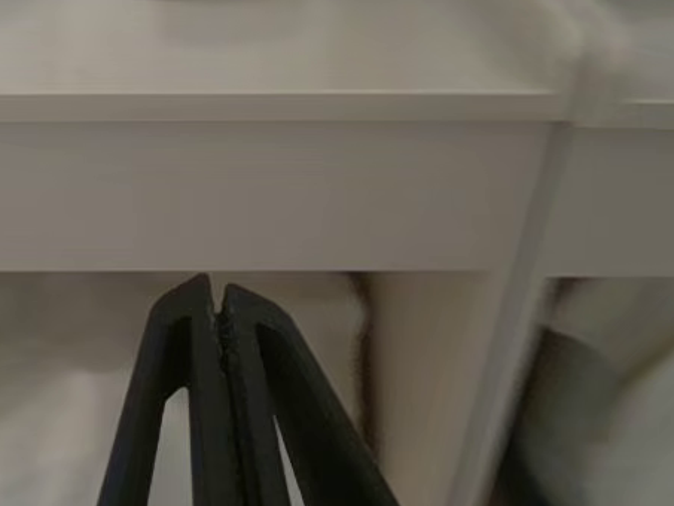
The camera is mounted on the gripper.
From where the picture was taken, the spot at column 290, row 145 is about 485 millimetres away.
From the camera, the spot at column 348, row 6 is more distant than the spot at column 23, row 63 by 97 millimetres.
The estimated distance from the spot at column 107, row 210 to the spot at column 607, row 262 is 269 millimetres.
